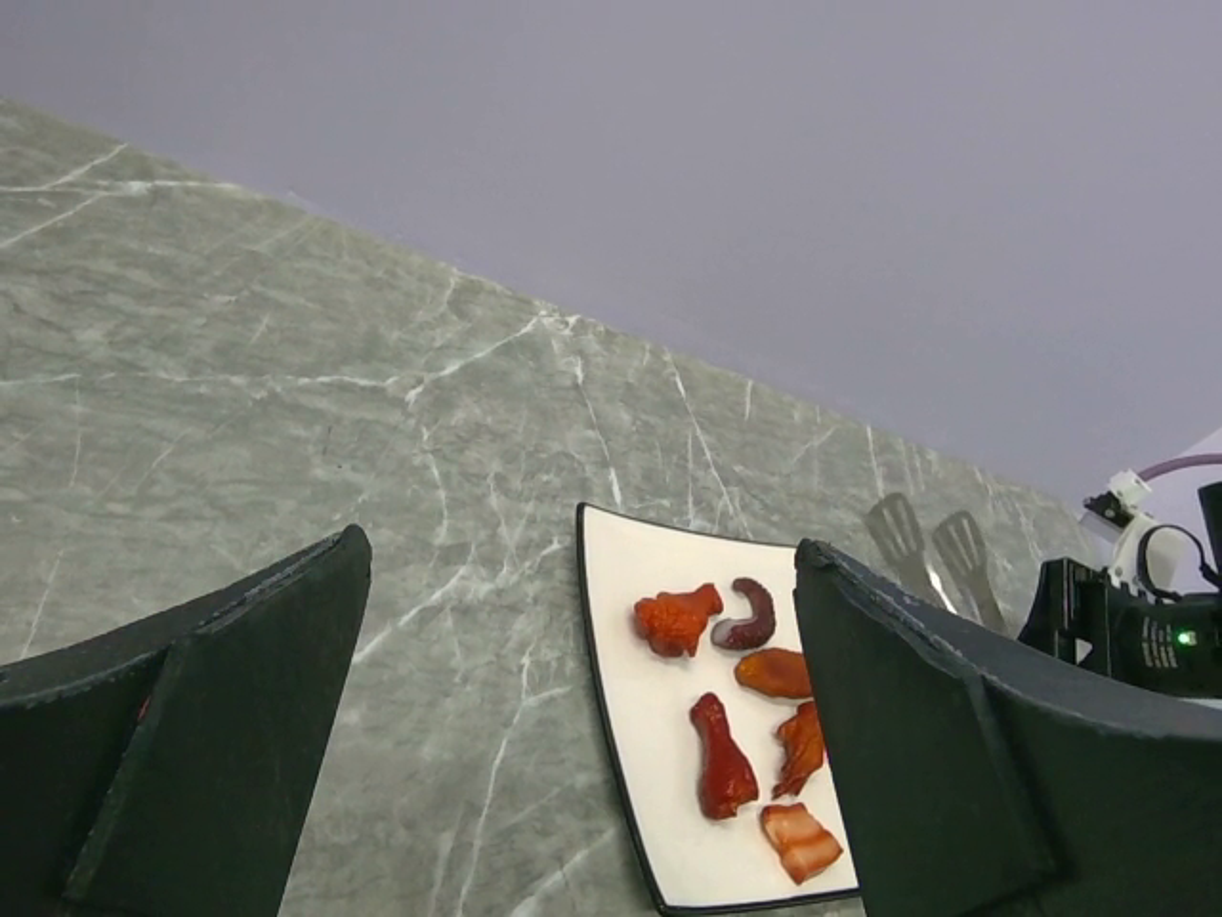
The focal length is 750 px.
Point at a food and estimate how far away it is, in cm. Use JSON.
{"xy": [728, 778], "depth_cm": 36.2}
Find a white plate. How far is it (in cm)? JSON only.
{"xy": [701, 864], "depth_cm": 33.5}
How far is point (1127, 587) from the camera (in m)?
0.478
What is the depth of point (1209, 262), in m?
0.661
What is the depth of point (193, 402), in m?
0.383
